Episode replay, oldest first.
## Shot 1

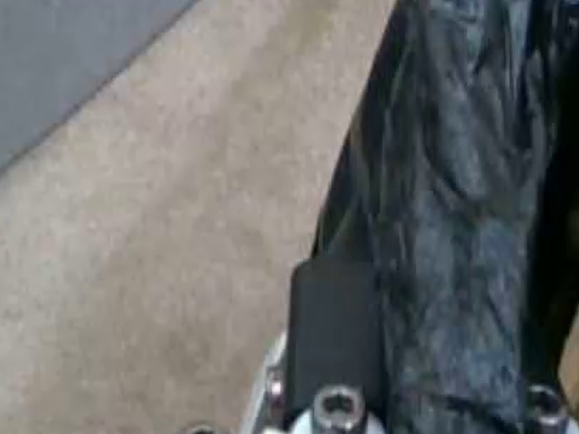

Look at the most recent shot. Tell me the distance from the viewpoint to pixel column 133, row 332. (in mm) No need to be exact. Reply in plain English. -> 530 mm from the camera.
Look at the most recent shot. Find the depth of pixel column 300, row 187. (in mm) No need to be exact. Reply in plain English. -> I'd say 617 mm.
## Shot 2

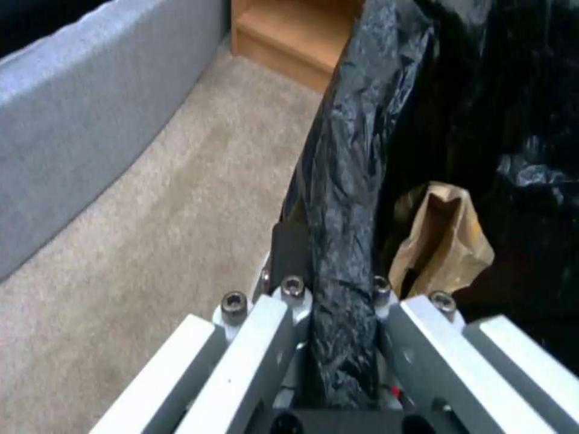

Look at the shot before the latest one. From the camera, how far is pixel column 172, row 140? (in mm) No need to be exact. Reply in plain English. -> Roughly 633 mm from the viewpoint.
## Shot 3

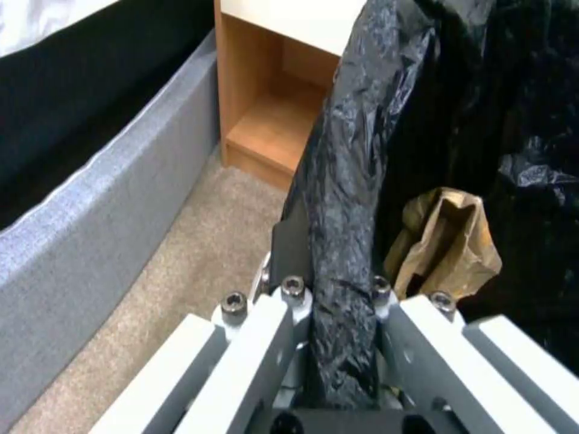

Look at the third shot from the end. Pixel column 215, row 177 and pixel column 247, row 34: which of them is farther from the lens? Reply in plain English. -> It's pixel column 247, row 34.
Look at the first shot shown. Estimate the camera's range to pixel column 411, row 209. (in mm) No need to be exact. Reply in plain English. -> 104 mm.
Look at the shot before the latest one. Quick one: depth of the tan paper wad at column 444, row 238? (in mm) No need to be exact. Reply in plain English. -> I'd estimate 213 mm.
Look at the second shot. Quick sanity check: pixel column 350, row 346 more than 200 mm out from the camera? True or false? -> False.
